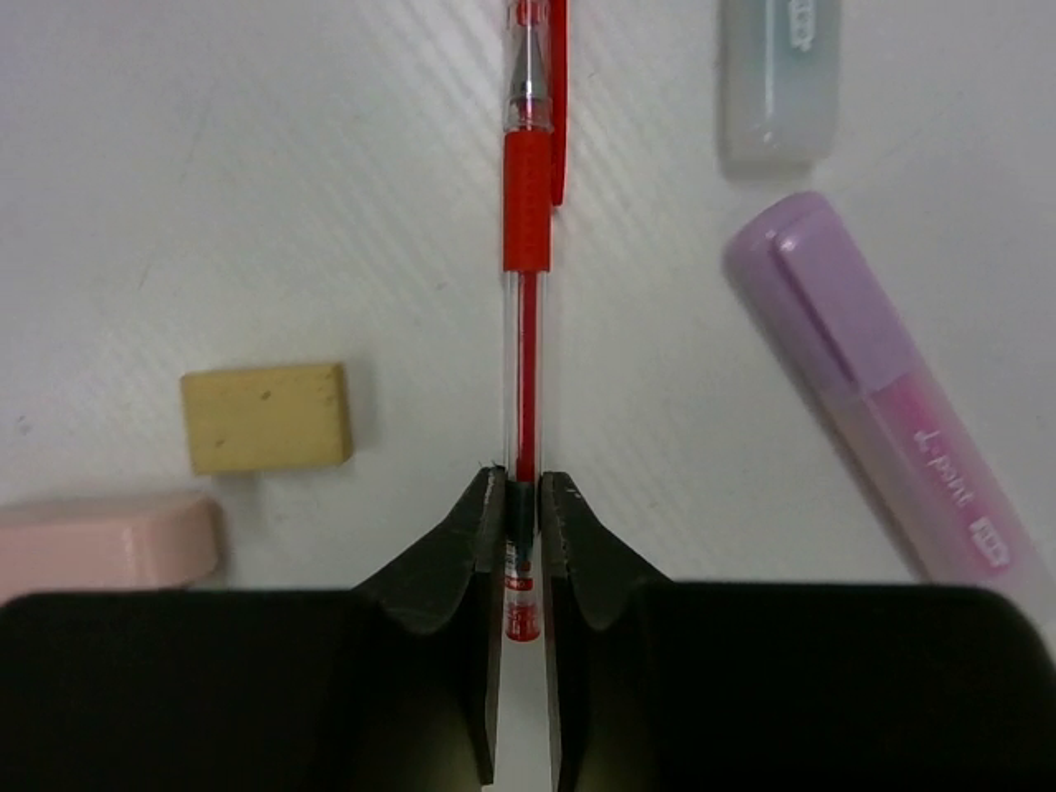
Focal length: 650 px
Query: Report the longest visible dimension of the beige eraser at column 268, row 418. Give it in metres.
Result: 0.034 metres
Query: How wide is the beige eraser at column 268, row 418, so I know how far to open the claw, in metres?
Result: 0.022 metres
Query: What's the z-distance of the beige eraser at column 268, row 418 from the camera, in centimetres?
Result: 13.5 centimetres
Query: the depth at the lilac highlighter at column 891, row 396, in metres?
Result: 0.140 metres
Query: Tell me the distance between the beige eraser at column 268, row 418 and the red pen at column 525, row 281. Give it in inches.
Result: 2.5 inches
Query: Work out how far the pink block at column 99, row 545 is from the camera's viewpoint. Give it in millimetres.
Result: 125 millimetres
